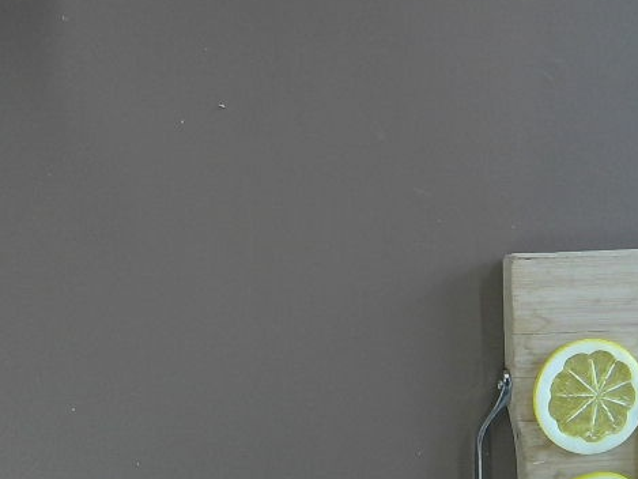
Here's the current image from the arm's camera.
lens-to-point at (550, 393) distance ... 32 centimetres
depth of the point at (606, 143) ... 34 centimetres
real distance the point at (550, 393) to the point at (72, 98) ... 29 centimetres
